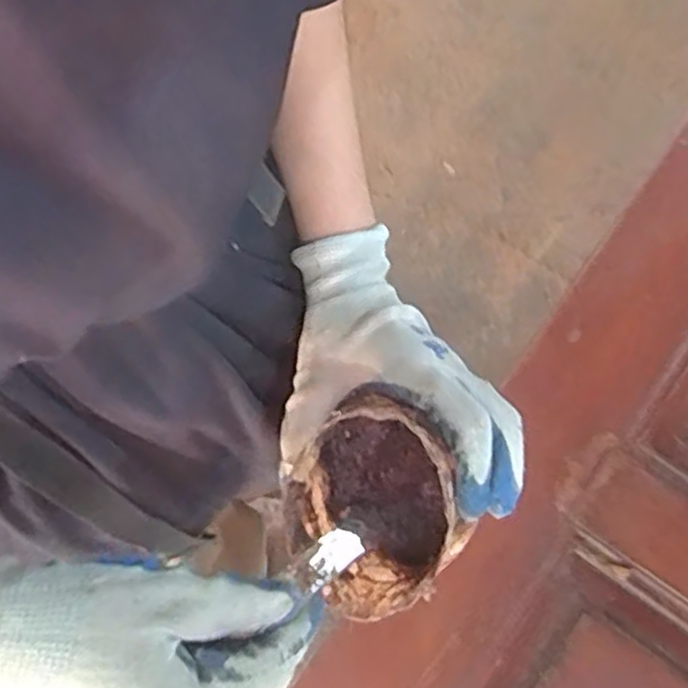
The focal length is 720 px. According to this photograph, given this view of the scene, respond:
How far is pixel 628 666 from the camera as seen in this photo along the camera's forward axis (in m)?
0.460

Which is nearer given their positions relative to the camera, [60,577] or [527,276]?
[60,577]

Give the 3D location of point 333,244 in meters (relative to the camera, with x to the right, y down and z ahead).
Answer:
(-0.005, -0.051, 0.365)

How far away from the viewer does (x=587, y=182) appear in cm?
136.3

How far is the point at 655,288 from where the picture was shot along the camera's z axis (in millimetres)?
514

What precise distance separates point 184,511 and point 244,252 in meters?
0.152

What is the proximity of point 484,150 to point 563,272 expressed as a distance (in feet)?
0.946

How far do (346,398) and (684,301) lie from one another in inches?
11.64

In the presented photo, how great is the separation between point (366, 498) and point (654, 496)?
0.214 metres

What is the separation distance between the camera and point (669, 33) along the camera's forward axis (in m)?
1.488

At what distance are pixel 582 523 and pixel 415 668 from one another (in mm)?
146

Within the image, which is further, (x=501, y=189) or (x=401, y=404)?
(x=501, y=189)

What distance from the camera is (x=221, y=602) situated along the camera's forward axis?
0.268 metres

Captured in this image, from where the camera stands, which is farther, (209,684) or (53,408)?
(53,408)

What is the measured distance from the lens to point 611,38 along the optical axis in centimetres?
146.6

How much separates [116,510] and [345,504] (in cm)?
11.9

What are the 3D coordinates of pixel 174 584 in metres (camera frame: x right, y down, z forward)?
(-0.062, 0.088, 0.263)

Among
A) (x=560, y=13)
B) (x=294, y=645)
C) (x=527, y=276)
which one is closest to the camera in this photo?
(x=294, y=645)

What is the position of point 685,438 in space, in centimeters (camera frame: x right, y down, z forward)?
(23.7, 6.5, 49.7)

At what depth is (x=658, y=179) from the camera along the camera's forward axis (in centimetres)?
53.6

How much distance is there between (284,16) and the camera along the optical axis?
0.788ft

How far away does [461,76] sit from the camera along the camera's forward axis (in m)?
1.470

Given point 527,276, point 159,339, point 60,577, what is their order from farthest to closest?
point 527,276, point 159,339, point 60,577
